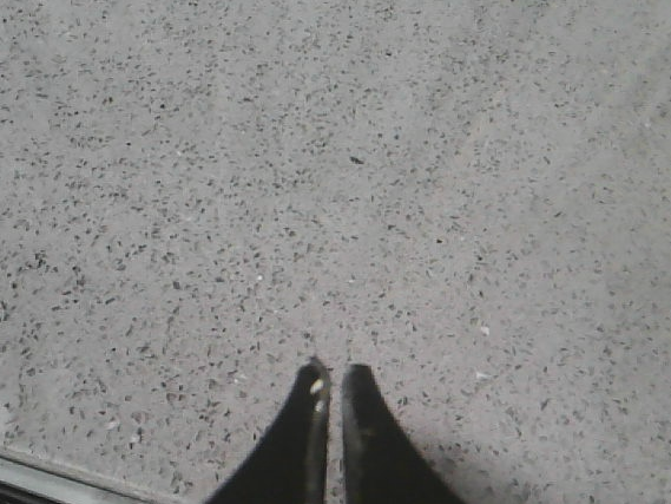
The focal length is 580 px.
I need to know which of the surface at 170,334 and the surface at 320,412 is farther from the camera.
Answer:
the surface at 170,334
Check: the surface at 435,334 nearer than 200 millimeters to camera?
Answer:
nope
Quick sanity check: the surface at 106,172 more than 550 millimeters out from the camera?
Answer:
nope
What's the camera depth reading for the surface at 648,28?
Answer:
about 358 millimeters
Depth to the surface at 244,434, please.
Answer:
about 208 millimeters
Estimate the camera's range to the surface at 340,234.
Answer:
about 254 millimeters
